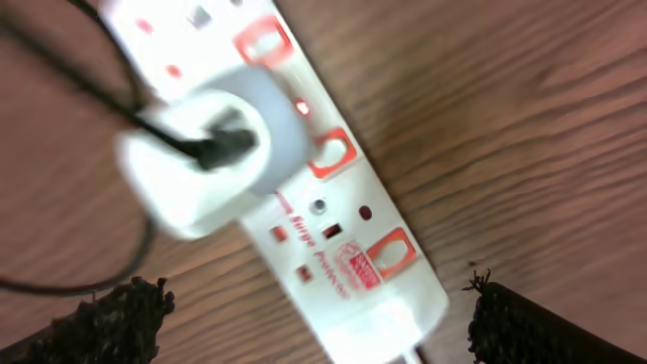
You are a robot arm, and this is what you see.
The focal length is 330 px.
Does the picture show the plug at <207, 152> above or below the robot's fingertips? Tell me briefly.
The plug at <207, 152> appears above the robot's fingertips in the picture.

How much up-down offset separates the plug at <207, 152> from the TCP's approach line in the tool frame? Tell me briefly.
Moving 40 mm up aligns it.

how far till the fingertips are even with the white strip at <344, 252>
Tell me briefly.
51 mm.

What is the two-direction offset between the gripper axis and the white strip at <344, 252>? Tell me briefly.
It's 11 mm right and 21 mm down.

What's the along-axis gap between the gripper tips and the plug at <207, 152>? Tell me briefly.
Something like 14 mm.

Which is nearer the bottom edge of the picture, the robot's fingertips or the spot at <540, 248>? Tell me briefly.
The robot's fingertips are nearer the bottom of the picture than the spot at <540, 248>.

